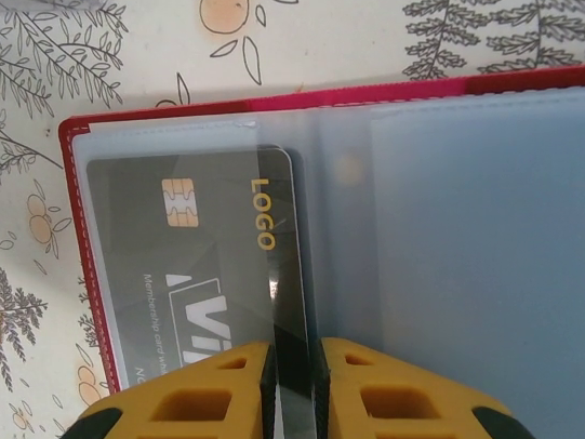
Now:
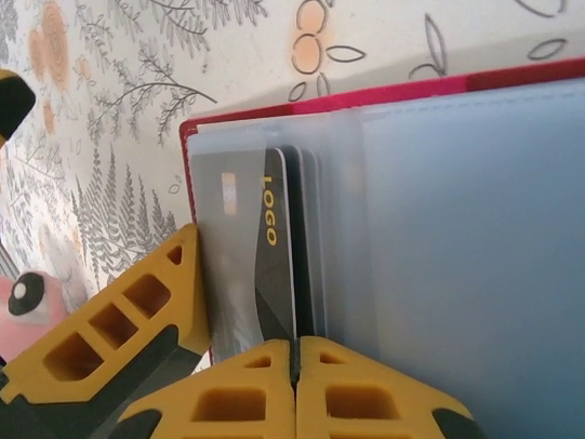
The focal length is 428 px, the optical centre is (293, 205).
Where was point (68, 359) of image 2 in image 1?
out of view
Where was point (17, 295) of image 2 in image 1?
out of view
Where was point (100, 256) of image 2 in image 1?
out of view
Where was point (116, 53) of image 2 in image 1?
out of view
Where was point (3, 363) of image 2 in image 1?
out of view
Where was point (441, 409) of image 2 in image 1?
on the gripper
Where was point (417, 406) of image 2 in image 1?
on the gripper
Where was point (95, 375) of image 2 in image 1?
out of view
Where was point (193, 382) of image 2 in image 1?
on the gripper
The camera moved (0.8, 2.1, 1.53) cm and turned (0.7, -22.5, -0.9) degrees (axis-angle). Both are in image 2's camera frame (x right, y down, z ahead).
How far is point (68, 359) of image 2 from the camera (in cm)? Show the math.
Same point in image 1: out of view, so can't triangulate
Depth ≈ 10.8 cm
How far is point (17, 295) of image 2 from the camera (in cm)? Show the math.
Same point in image 1: out of view, so can't triangulate
Depth ≈ 26.5 cm
